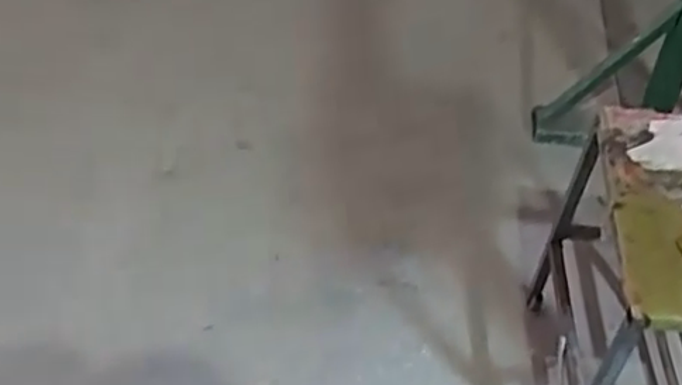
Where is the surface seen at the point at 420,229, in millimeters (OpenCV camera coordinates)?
(181, 83, 1907)

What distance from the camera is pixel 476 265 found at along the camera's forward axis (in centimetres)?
156.1

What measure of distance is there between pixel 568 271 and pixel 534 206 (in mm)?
355

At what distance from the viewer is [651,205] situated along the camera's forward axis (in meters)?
1.075

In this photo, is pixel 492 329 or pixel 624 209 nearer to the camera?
pixel 624 209

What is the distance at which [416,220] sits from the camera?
75.29 inches

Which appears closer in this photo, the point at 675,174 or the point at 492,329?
the point at 675,174

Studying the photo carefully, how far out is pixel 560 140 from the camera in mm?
1762

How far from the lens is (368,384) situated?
1.475 metres

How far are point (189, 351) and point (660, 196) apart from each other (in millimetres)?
868

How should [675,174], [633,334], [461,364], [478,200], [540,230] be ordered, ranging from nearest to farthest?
[633,334] < [675,174] < [461,364] < [540,230] < [478,200]

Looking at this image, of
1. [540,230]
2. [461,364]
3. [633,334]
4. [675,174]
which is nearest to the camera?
[633,334]

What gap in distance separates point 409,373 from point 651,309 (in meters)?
0.592

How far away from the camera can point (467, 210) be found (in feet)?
6.104

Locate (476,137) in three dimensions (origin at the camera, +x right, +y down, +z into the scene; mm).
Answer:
(301, -122, 1856)

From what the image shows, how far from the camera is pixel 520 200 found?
177.7cm

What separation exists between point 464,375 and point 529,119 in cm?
61.5

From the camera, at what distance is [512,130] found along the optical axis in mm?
1827

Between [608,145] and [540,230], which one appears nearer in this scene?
[608,145]

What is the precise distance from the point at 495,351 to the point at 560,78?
63.0 centimetres

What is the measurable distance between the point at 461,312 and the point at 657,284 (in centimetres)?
57.5

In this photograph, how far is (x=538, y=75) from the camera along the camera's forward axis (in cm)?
177.7

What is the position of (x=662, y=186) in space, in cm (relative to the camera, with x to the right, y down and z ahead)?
(42.7, -0.7, 109.1)
